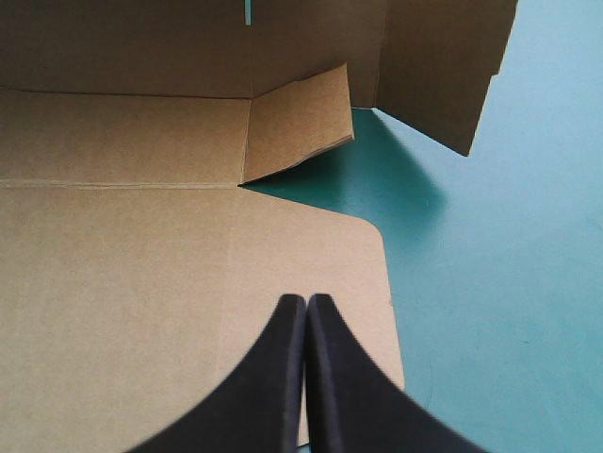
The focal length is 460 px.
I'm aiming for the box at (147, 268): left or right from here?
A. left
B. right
A
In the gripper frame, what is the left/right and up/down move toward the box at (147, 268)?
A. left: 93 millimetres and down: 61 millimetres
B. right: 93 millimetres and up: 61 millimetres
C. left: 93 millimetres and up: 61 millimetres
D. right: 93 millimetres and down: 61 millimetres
A
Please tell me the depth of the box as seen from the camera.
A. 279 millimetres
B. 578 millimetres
A
